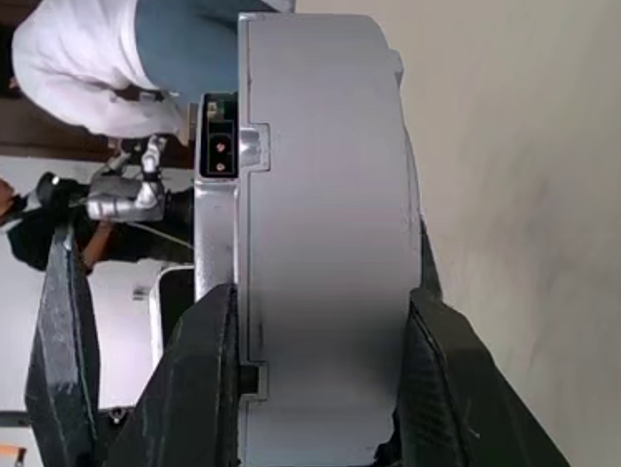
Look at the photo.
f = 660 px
<question>What depth would a depth sensor at the camera report for the motor housing @ (324,241)? (in cm) Just the number.</question>
<answer>9.0</answer>
<question>The spot at (361,37) and the spot at (158,396): which one is nearer to the camera?</question>
<answer>spot at (158,396)</answer>
<question>Say how far the motor housing @ (324,241) is from the spot at (158,396). (in cm) Just the number.</question>
<answer>3.1</answer>
